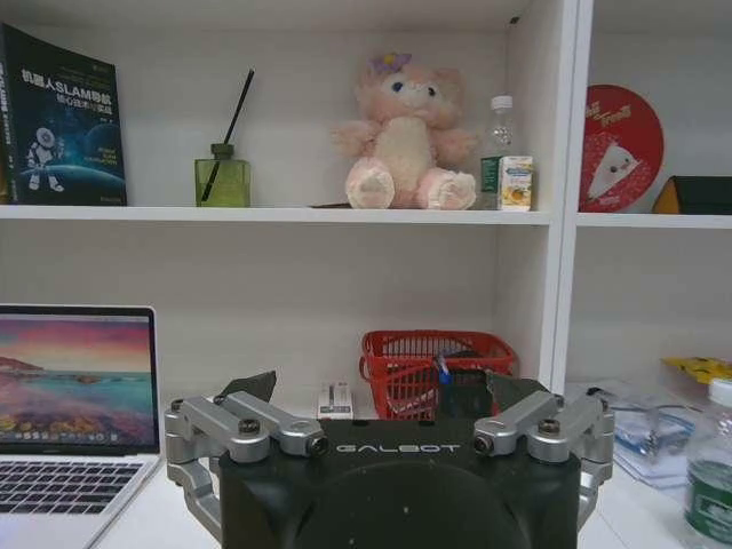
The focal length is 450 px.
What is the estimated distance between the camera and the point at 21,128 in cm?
65.6

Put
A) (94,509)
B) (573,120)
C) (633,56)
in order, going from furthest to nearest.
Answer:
(633,56) → (573,120) → (94,509)

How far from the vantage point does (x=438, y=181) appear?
655 mm

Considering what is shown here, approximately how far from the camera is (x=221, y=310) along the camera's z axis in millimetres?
875

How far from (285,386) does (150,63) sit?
0.652 meters

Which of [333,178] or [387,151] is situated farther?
[333,178]

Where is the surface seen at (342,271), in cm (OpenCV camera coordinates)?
(-3.5, -1.3, 86.3)

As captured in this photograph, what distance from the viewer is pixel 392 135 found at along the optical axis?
2.363 feet

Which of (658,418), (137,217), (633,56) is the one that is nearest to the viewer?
(137,217)

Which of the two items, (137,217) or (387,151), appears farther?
(387,151)

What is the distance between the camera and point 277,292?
86.9 centimetres

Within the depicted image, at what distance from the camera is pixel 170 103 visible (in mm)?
818

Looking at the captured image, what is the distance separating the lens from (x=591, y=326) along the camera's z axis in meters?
0.880

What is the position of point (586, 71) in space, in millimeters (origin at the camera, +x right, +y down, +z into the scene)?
(293, -270, 578)

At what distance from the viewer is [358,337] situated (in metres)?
0.878

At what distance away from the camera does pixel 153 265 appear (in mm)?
865

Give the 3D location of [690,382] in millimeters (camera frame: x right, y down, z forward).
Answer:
(650, 206, 876)

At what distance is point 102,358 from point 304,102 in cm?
54.2

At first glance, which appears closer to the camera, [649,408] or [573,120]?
[573,120]

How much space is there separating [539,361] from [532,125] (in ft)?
1.168

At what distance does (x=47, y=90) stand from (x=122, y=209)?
275mm

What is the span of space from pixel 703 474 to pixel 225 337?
0.753 metres

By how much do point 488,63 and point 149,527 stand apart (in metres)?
0.865
